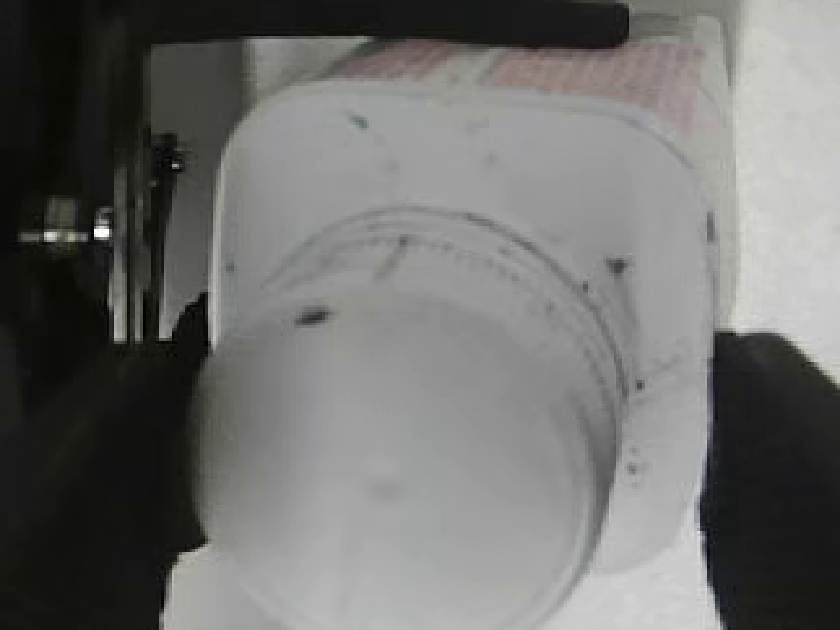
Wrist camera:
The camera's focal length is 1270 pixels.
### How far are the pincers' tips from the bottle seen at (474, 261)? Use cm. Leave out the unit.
1.8

